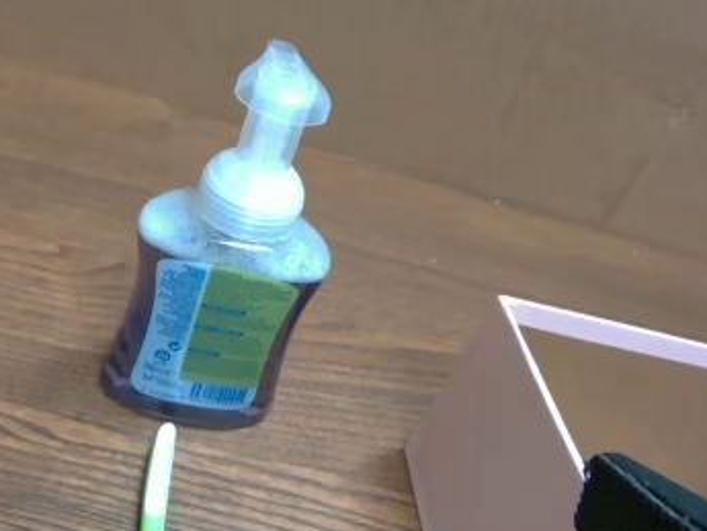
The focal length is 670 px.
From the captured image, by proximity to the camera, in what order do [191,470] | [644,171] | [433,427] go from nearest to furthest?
1. [191,470]
2. [433,427]
3. [644,171]

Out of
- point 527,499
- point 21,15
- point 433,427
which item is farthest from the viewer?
point 21,15

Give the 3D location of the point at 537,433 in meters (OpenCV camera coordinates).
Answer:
(0.062, 0.058, 0.243)

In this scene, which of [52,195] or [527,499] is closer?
[527,499]

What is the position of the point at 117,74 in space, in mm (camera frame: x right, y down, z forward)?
(-208, -169, 561)

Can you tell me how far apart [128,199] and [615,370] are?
0.306 meters

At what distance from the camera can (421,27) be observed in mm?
562

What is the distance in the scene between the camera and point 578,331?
0.307 m

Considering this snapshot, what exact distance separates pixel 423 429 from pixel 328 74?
1.153 feet

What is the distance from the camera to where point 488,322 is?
11.66 inches

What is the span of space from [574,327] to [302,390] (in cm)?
13.7

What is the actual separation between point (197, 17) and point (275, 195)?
0.354m

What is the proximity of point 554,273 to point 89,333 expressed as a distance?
38.9 centimetres

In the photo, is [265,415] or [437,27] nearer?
[265,415]

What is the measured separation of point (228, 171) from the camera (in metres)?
0.249

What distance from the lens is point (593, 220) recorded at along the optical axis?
2.254 ft

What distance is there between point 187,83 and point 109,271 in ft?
0.854

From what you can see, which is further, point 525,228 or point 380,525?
point 525,228

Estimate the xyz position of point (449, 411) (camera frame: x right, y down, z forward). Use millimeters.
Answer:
(42, 65, 309)

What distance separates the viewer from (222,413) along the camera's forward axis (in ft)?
0.995

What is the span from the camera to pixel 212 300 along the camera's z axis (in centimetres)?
26.0

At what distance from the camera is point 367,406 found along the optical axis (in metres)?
0.362

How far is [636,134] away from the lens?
637mm
